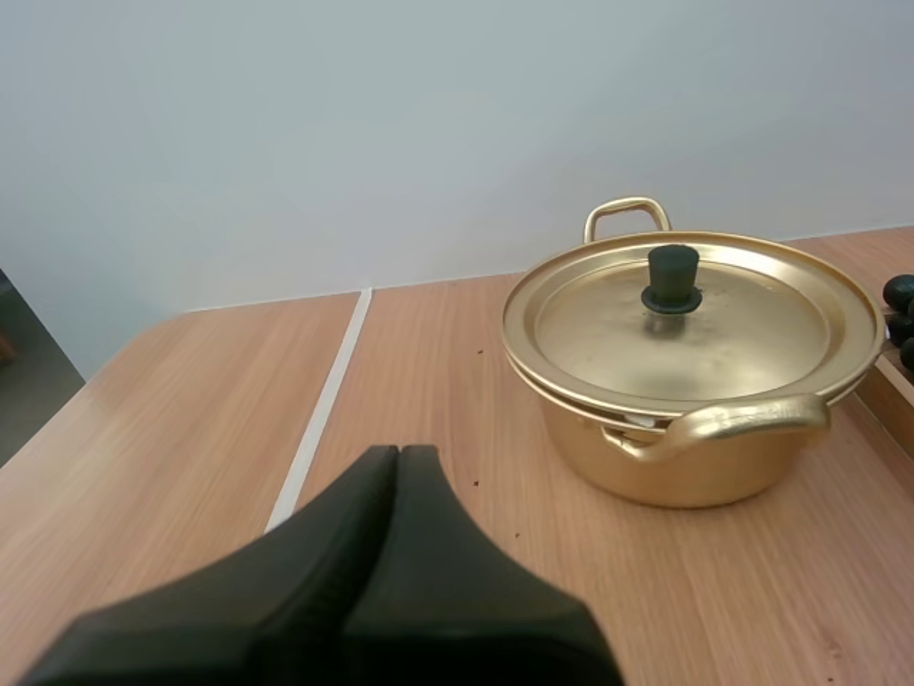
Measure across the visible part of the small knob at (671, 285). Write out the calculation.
True size ~ 3.3 cm
Endpoints: (671, 245), (671, 315)
Apparent size = 315 - 245 = 70 px
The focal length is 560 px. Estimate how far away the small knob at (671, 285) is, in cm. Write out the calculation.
Depth = focal length * true size / apparent size = 560 * 3.3 / 70 = 26.4 cm
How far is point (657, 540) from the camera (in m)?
0.248
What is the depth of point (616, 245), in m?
0.336
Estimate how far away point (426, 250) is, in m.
0.486
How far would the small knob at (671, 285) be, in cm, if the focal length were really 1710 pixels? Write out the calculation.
Depth = focal length * true size / apparent size = 1710 * 3.3 / 70 = 80.6 cm
